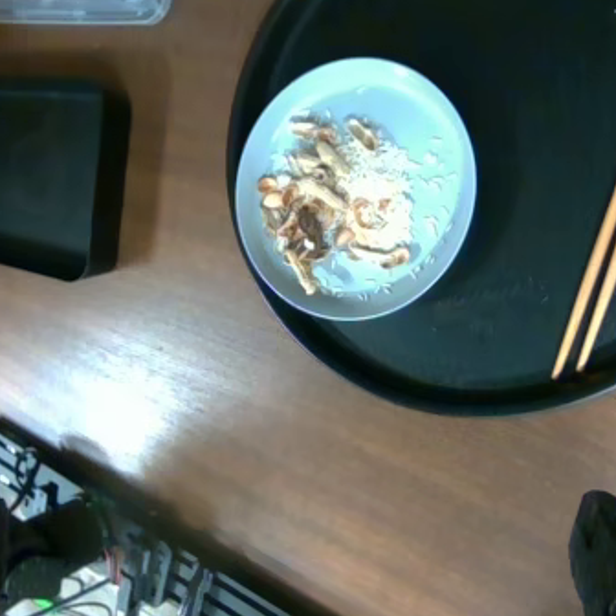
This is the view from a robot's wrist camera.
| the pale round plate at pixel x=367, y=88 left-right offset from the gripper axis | Right by 57 millimetres. |
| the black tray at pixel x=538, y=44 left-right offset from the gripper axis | Right by 160 millimetres. |
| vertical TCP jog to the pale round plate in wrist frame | Up by 32 millimetres. |
